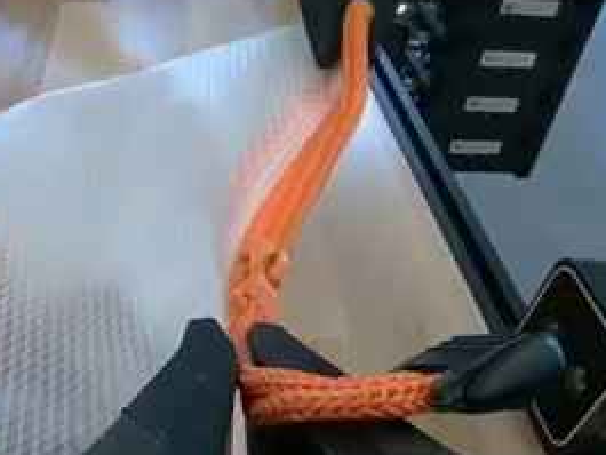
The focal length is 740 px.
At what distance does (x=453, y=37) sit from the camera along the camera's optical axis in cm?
63.6

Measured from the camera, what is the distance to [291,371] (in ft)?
0.291

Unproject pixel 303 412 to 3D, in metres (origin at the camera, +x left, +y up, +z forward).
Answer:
(0.000, -0.019, 0.077)

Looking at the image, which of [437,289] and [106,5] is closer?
[437,289]

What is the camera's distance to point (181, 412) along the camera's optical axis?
75 millimetres

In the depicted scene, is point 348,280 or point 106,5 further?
point 106,5

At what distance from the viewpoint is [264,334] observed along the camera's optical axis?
0.103 m

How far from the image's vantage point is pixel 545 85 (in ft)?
2.215

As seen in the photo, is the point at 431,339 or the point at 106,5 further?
the point at 106,5

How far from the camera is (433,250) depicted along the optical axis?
0.331m

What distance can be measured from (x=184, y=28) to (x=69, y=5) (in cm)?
8.5

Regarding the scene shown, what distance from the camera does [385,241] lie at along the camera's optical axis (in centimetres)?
33.3

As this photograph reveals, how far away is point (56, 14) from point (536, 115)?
423mm

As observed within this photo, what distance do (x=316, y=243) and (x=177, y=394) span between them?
246mm

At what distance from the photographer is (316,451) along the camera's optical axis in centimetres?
6.9

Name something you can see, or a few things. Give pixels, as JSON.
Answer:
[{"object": "orange pull cord", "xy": [339, 385]}]

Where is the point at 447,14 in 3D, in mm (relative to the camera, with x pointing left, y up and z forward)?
(-110, 169, 624)
